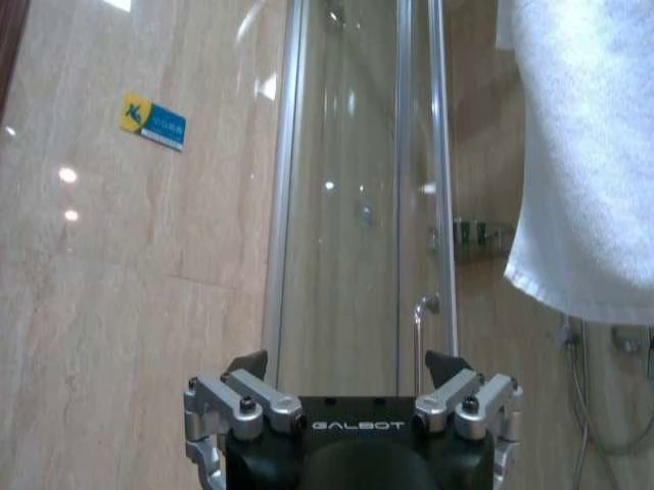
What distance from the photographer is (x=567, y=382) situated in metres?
1.034

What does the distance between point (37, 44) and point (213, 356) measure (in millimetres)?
547

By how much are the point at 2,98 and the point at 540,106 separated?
2.678 feet

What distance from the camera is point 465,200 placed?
4.664ft

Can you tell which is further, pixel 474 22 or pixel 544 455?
pixel 474 22

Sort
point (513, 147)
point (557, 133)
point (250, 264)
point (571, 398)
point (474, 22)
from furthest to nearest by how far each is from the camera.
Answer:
point (474, 22) → point (513, 147) → point (571, 398) → point (250, 264) → point (557, 133)

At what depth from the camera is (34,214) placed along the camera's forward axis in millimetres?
569

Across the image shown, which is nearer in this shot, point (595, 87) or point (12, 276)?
point (595, 87)

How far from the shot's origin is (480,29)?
1461 mm

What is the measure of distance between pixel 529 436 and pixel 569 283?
910mm

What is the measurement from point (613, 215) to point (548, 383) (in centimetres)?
91.2

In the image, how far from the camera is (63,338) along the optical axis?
1.867ft

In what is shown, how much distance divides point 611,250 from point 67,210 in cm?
81.2

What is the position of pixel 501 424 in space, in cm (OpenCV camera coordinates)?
(8.1, 6.3, 15.7)

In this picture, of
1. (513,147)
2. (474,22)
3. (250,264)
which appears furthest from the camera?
(474,22)

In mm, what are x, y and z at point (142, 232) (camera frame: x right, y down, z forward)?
(-382, -23, 667)

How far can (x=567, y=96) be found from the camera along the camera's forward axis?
15.52 inches

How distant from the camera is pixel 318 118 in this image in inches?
32.92

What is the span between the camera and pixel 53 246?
1.896 ft

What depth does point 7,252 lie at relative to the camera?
0.542 meters

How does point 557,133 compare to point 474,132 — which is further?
point 474,132

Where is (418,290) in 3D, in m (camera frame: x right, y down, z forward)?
(0.136, 0.050, 0.516)

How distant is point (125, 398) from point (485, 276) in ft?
3.990
